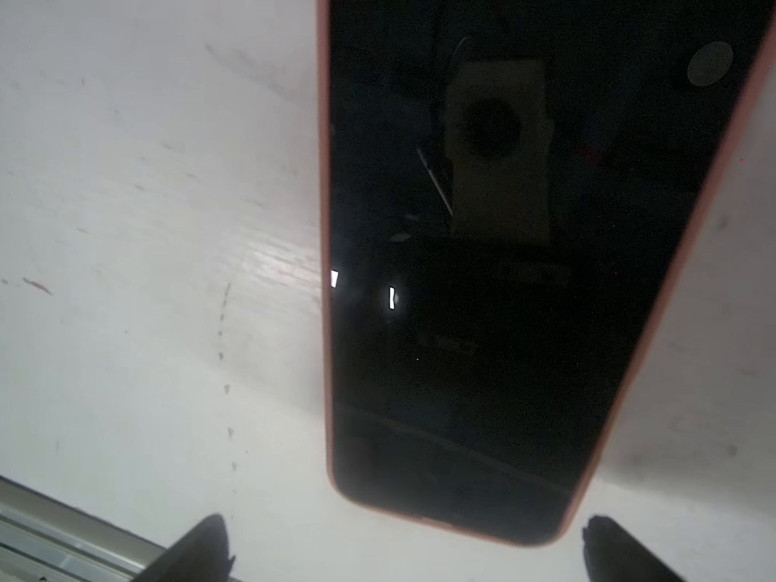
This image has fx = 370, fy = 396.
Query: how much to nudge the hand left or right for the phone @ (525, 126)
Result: Maybe 2.4 cm to the right.
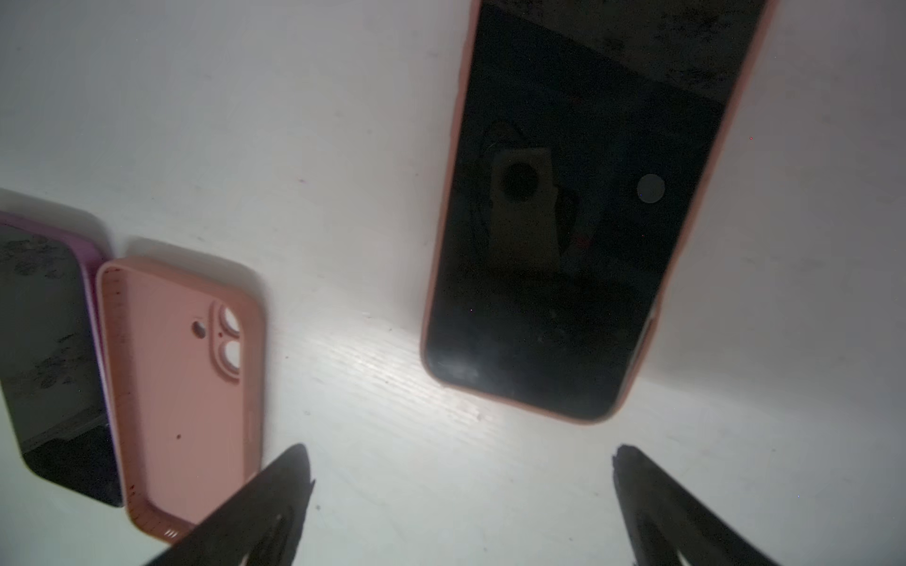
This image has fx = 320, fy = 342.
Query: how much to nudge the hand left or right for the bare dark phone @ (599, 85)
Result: Maybe 3.9 cm to the right.
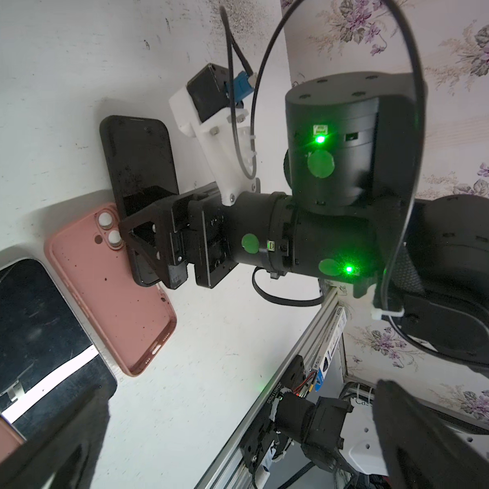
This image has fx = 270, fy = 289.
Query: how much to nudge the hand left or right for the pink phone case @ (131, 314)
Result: Maybe 11.6 cm to the left.
